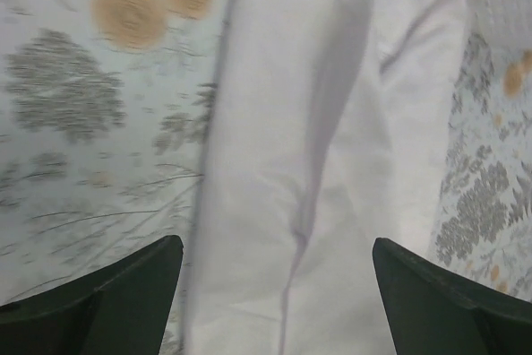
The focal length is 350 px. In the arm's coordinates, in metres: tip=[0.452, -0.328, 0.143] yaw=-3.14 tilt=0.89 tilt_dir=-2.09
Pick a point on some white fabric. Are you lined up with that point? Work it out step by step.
White fabric: at (329, 137)
Going straight down, the gripper lands at: (190, 206)
Offset right in the image ≈ 0.119 m
Offset up in the image ≈ 0.051 m
Image right, in the arm's axes = (cos(yaw), sin(yaw)) = (cos(-3.14), sin(-3.14)) = (-1.000, -0.002)
Image up, in the arm's axes = (-sin(yaw), cos(yaw)) = (0.002, -1.000)
Move = offset right × image right + offset up × image up = 0.119 × (-1.000, -0.002) + 0.051 × (0.002, -1.000) = (-0.119, -0.051) m
Goal = tip + move = (0.452, -0.328) + (-0.119, -0.051) = (0.333, -0.379) m
Distance to move = √((-0.119)² + (-0.051)²) = 0.129 m
Lined up (within 0.02 m)? 0.129 ≥ 0.02, so no
